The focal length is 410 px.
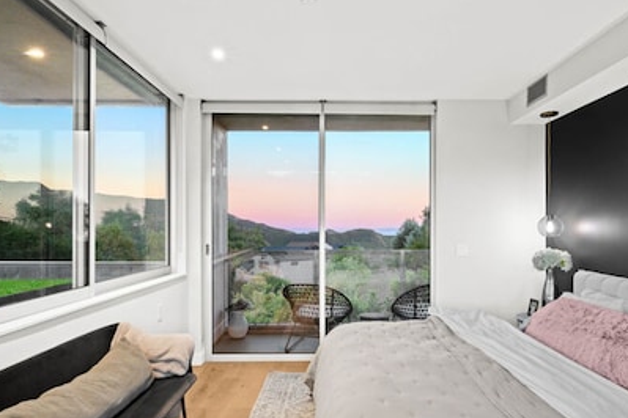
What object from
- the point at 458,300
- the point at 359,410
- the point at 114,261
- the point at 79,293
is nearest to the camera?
the point at 359,410

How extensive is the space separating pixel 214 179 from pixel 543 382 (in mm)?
3583

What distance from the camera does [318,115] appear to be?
4.41 meters

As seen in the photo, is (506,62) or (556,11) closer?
(556,11)

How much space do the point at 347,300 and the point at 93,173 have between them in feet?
8.80

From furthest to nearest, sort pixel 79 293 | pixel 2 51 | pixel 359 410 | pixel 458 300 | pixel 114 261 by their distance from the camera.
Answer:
pixel 458 300 > pixel 114 261 > pixel 79 293 > pixel 2 51 > pixel 359 410

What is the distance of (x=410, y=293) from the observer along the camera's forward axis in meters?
4.36

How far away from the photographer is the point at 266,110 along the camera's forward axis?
4.35m

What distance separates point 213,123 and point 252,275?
170cm

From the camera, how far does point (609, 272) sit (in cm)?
300

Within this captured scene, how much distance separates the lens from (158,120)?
403 centimetres

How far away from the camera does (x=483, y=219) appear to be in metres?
4.16

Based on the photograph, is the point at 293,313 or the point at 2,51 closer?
the point at 2,51

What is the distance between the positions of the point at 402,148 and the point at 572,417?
3267 mm

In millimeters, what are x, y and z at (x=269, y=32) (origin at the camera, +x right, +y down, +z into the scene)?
(-281, -1160, 2792)

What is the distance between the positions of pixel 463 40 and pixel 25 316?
3115 millimetres

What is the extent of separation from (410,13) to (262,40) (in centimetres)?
102

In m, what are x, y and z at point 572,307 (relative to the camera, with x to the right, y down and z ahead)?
(1.68, 0.64, 2.55)

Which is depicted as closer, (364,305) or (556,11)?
(556,11)

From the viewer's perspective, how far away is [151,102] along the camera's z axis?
387 cm

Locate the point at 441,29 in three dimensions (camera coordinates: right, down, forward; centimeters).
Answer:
(84, -116, 269)

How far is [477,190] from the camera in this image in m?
4.18

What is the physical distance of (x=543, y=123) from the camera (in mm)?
4092
